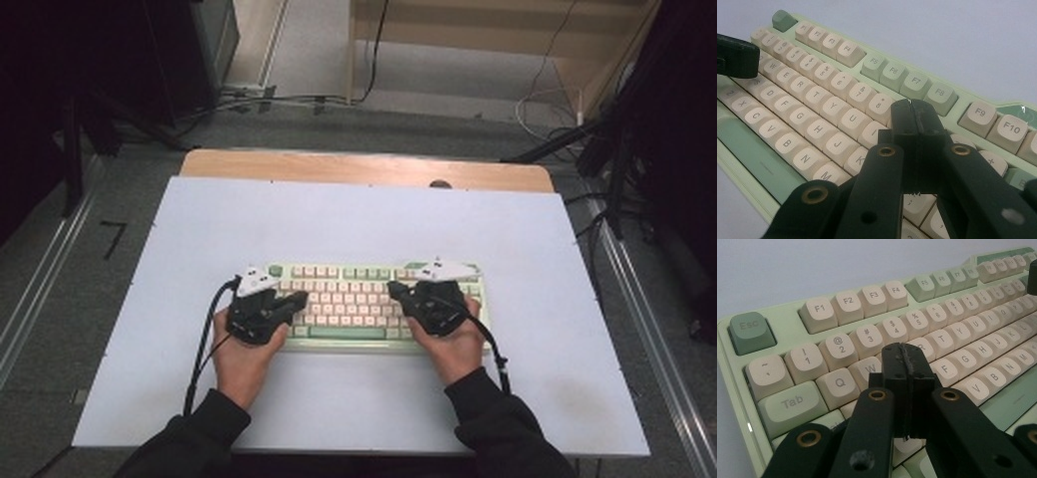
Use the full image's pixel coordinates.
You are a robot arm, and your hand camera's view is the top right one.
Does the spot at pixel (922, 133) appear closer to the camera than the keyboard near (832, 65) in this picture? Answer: Yes
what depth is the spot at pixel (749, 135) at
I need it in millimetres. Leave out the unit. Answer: 155
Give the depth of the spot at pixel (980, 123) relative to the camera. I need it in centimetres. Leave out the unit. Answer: 12.3
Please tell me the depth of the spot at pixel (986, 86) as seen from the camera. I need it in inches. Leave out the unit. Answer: 7.3
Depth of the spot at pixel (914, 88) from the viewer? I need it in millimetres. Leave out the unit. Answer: 145
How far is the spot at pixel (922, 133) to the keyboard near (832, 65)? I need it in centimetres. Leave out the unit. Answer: 13.6
